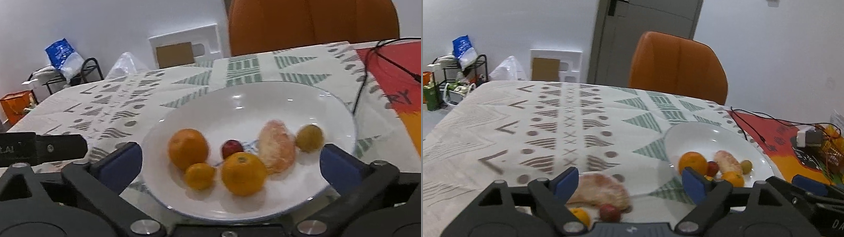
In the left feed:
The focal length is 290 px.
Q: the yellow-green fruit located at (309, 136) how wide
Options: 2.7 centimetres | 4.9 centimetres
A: 2.7 centimetres
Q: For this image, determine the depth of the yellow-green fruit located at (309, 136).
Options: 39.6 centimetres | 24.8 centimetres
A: 24.8 centimetres
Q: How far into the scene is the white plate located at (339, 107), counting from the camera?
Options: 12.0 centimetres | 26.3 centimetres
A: 26.3 centimetres
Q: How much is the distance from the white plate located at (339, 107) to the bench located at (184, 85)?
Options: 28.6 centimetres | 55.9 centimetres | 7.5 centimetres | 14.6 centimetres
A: 28.6 centimetres
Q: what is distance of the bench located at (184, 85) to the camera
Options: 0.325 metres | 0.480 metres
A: 0.480 metres
